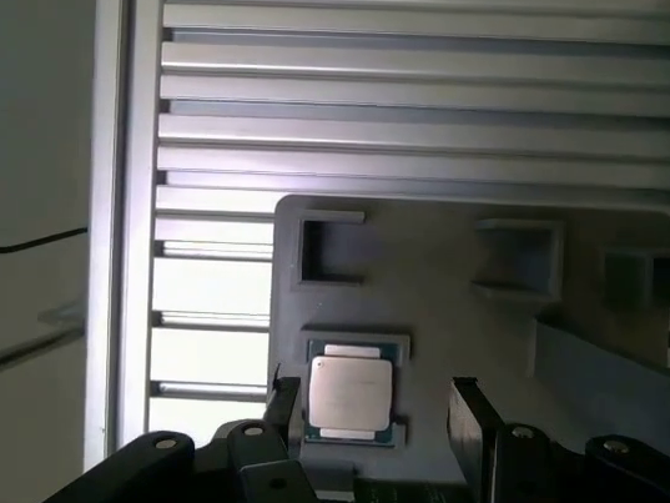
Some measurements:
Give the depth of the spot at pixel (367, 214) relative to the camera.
About 26.7 cm.

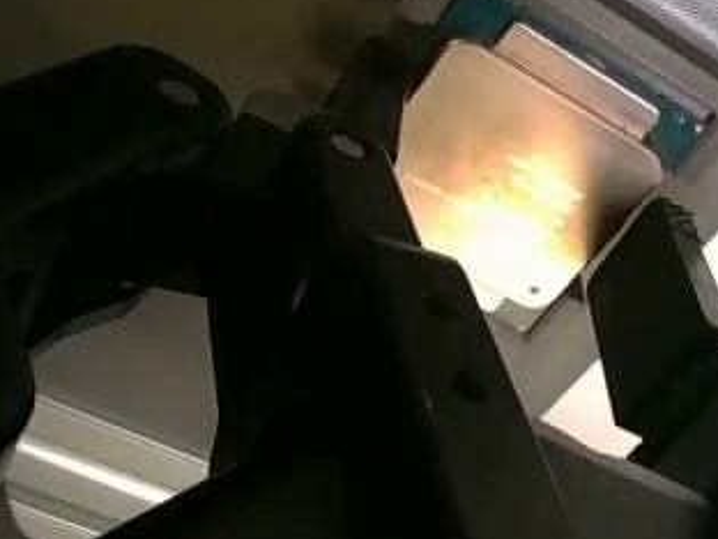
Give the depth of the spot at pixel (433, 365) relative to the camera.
About 7.9 cm.

